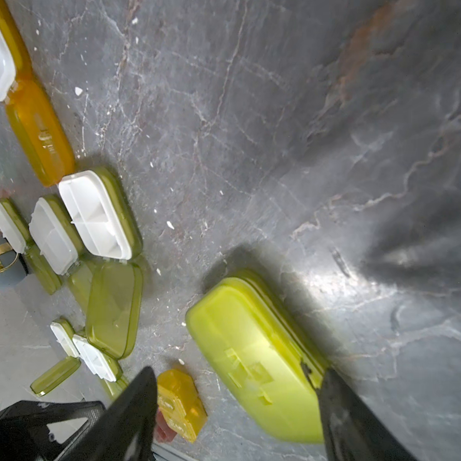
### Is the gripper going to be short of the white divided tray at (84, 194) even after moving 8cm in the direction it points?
yep

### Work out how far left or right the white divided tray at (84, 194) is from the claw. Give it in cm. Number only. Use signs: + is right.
-11.6

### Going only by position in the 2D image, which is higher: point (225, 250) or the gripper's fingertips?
point (225, 250)

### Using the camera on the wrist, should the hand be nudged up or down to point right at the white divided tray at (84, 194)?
up

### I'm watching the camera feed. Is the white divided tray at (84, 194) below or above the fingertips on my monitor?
above

